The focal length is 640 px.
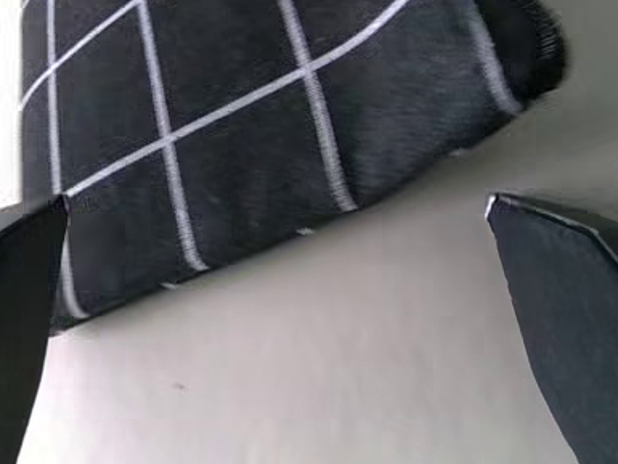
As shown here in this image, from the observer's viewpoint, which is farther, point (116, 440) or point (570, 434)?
point (116, 440)

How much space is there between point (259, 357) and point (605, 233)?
78 mm

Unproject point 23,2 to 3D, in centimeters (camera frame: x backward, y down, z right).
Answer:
(-19.0, -7.5, -9.3)

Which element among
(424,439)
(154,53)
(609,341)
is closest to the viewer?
(609,341)

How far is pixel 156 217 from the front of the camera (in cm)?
13.5

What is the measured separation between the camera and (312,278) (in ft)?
0.447

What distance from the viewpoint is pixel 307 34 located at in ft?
0.404

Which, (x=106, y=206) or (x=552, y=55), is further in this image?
(x=106, y=206)

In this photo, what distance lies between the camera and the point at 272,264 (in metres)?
0.142

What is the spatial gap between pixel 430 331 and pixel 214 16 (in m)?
0.081

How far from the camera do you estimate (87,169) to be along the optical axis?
0.148 meters

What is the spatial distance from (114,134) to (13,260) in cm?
7.9

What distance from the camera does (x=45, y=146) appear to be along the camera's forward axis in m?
0.160

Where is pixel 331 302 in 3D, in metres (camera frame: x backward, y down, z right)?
(-0.132, 0.014, 0.004)

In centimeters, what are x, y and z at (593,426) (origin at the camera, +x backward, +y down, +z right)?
(-8.4, 2.4, 3.5)

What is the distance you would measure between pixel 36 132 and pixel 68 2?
40 mm

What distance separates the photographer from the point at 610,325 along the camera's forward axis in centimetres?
7.9

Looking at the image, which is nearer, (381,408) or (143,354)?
(381,408)

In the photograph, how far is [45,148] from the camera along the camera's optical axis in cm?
16.0

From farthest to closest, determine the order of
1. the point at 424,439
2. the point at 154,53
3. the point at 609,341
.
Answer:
the point at 154,53 → the point at 424,439 → the point at 609,341

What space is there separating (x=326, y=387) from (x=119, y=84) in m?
0.086

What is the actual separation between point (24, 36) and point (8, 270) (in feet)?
0.460

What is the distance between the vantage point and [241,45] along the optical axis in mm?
132
